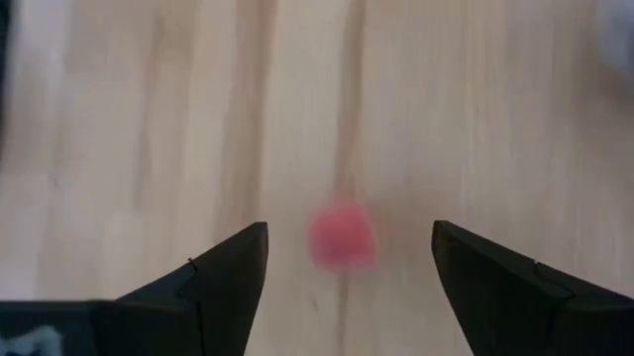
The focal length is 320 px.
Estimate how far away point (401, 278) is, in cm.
14.5
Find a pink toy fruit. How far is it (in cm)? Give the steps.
Pixel: (342, 243)
Edge pixels: (334, 204), (348, 271)
Span in the image = √((348 − 334)² + (271 − 204)²) = 68 px
Real span ≈ 3.2 cm
Distance = focal length × real span ÷ span in the image = 320 × 3.2 ÷ 68 = 15.1 cm
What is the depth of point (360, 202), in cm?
15.1
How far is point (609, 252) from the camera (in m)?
0.126
